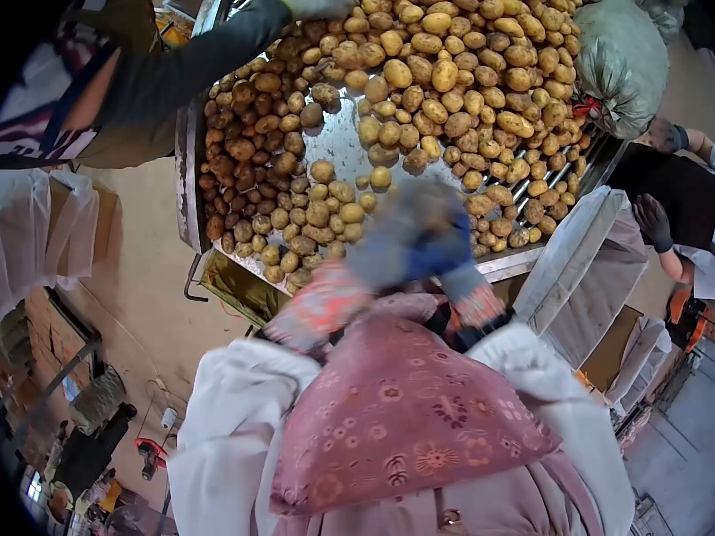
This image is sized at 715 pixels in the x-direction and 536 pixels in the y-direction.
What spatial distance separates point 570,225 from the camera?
0.481 metres

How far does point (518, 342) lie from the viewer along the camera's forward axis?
326mm

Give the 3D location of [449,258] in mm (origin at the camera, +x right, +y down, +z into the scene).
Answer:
(124, -14, 358)

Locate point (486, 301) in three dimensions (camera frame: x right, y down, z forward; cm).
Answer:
(18.6, 4.7, 36.5)

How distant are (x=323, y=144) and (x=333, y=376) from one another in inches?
16.26

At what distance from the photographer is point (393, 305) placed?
46.1cm

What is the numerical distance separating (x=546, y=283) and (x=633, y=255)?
42.8 cm

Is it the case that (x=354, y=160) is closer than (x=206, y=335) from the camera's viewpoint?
Yes

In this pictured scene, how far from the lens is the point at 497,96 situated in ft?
1.248

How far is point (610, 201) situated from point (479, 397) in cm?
61.8

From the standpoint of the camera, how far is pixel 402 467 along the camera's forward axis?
0.142m

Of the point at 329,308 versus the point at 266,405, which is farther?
the point at 329,308

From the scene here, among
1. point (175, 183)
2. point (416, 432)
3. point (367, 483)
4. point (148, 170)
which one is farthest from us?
point (148, 170)

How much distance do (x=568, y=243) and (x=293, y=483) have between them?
664 millimetres

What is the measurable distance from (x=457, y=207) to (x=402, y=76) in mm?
258

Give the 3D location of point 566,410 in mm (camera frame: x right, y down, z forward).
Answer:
(211, 145, 191)

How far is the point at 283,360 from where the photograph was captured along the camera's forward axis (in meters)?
0.293

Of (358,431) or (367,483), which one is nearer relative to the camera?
(367,483)

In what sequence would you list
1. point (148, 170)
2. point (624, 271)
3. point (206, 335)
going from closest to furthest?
point (624, 271) < point (148, 170) < point (206, 335)

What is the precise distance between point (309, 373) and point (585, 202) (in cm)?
68.3

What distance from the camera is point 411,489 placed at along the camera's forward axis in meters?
0.129

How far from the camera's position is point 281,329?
12.28 inches

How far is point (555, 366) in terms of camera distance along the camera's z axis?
0.272 meters
